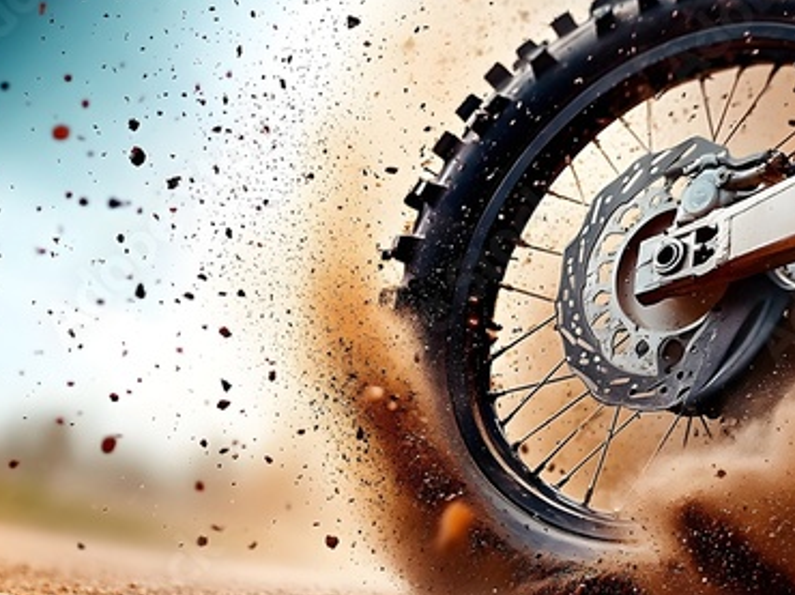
Estimate, in the real 3D scene, the distance from the brake rotor at x=662, y=329 to the wheel spoke at x=602, y=456. Use feet.
about 0.5 feet
